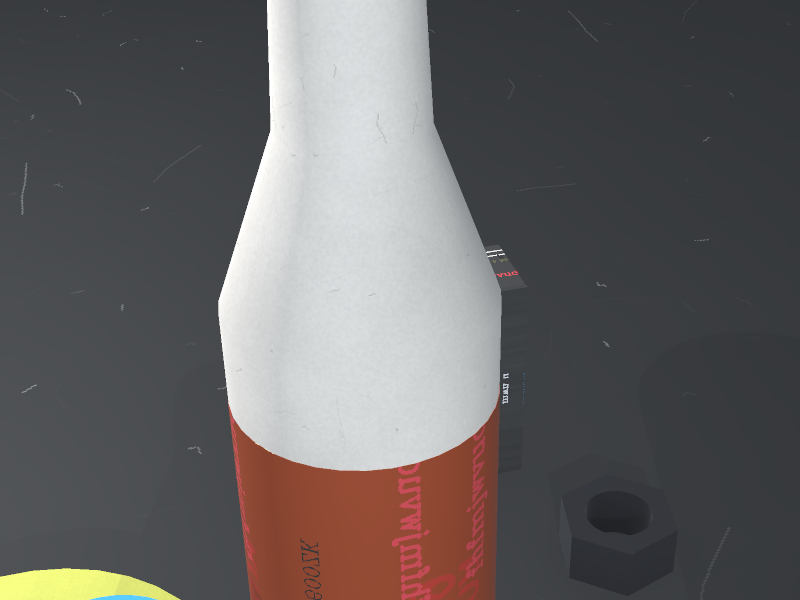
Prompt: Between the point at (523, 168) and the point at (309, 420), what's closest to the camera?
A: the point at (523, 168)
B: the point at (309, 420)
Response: B

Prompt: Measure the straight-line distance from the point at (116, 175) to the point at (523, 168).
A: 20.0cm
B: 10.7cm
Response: A

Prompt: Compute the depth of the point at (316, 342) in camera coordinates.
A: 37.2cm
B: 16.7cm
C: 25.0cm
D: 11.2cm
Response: C

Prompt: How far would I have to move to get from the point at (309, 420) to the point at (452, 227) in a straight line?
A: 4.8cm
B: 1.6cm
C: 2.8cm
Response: A

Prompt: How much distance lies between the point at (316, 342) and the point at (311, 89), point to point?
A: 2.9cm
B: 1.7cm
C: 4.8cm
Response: C

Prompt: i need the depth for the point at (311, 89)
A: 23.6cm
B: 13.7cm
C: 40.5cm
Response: A

